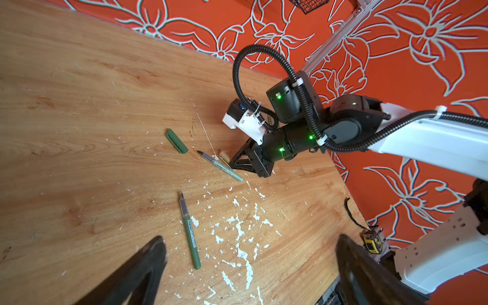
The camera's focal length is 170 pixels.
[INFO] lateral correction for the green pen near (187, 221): left
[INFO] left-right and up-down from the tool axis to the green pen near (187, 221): 0.103 meters to the left, then 0.153 meters down
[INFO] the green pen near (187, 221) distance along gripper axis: 0.148 meters
